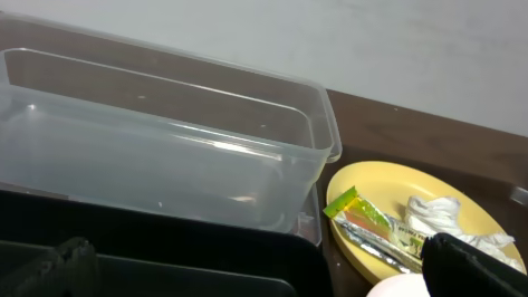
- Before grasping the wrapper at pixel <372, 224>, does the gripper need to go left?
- no
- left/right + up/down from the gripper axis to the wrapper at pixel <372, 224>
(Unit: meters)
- You'd move 0.106 m right and 0.154 m down.
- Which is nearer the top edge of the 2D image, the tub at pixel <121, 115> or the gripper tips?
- The tub at pixel <121, 115> is nearer the top of the 2D image than the gripper tips.
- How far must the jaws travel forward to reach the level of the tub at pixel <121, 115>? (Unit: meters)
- Estimated 0.158 m.
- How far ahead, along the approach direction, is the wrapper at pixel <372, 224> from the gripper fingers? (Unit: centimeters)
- 18.8 cm.
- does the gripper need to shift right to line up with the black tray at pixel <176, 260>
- no
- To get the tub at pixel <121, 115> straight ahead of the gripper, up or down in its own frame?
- In the gripper frame, pointing straight at the tub at pixel <121, 115> requires the gripper to move down.
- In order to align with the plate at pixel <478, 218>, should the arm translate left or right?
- The answer is right.
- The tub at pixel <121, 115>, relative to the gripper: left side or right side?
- Should be left.
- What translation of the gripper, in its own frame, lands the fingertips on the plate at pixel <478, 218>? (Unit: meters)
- Shift 0.229 m right, 0.177 m down and 0.223 m forward.
